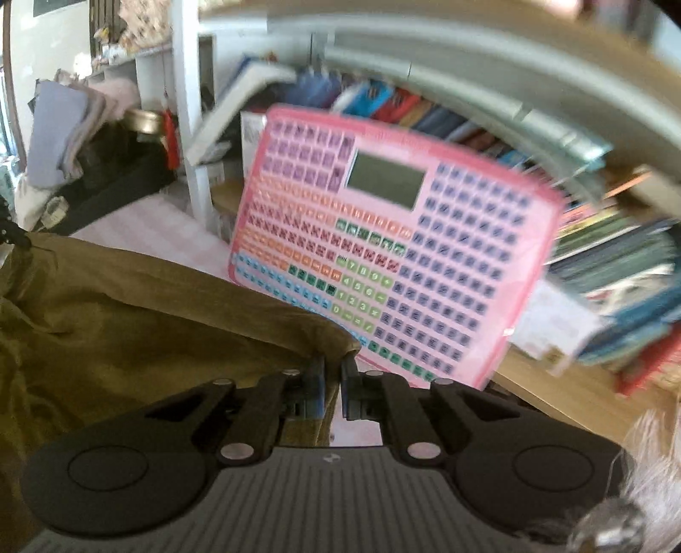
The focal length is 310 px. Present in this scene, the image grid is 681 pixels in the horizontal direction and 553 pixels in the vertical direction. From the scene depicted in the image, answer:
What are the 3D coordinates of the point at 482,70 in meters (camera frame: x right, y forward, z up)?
(0.166, 0.258, 0.231)

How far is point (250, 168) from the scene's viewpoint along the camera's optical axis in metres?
0.372

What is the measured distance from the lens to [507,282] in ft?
0.753

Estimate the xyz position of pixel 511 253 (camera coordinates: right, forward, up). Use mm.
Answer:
(146, 225, 23)

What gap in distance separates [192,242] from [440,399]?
1.454 ft

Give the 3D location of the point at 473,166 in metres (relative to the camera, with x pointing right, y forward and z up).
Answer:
(0.118, 0.229, 0.096)

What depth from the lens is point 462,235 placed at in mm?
243

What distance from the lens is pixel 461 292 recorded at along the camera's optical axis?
25.1 centimetres

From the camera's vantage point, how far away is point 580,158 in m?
0.145

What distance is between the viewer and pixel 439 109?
9.80 inches

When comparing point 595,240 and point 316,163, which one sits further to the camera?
point 316,163

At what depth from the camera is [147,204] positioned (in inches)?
20.86

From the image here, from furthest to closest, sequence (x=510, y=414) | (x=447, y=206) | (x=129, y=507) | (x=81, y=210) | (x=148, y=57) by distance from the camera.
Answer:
1. (x=148, y=57)
2. (x=81, y=210)
3. (x=447, y=206)
4. (x=510, y=414)
5. (x=129, y=507)

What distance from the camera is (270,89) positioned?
1.053ft

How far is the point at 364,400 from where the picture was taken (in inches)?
3.81

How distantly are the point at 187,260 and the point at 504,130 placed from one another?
0.400 m

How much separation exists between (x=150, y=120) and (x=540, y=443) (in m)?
0.761

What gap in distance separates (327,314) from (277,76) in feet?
0.921

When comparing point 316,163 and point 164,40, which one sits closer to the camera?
point 316,163

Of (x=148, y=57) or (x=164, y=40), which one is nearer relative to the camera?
(x=164, y=40)

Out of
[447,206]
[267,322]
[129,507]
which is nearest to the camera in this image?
[129,507]

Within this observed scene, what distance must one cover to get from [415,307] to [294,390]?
0.640 feet

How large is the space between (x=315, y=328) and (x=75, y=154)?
1.935 feet
